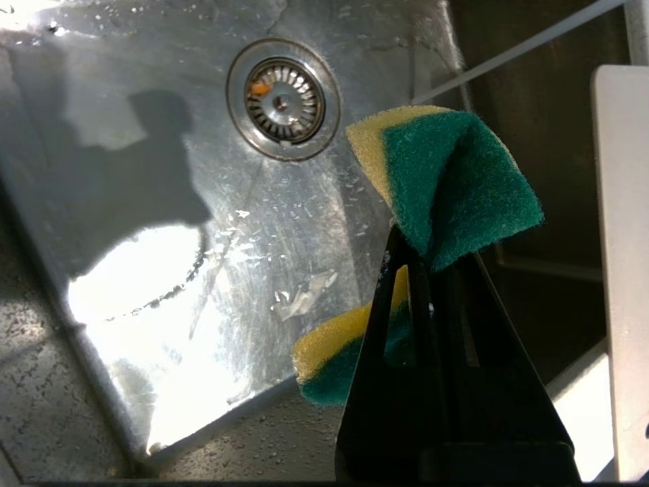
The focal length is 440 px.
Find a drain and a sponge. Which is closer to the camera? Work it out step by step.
Drain: pixel (281, 88), depth ≈ 44.0 cm
Sponge: pixel (437, 163), depth ≈ 11.2 cm
Compare the depths: 11.2 < 44.0
Answer: sponge
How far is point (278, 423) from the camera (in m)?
0.402
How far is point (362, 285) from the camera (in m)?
0.496
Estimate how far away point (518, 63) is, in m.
0.505
